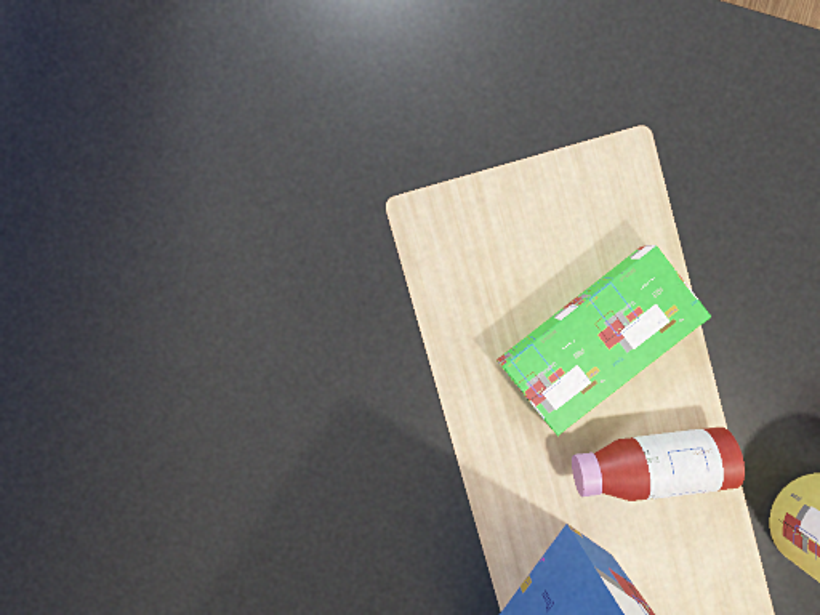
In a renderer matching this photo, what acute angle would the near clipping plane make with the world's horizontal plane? approx. 4 degrees
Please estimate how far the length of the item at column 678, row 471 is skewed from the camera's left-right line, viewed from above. approx. 7 degrees
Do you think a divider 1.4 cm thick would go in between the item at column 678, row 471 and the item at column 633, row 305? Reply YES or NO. YES
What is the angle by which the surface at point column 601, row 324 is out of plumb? approx. 90 degrees
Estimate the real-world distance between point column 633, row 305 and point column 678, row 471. approx. 11.9 cm
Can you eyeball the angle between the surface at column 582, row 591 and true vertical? approx. 0 degrees
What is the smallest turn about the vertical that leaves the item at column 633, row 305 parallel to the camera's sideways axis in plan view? approx. 38 degrees
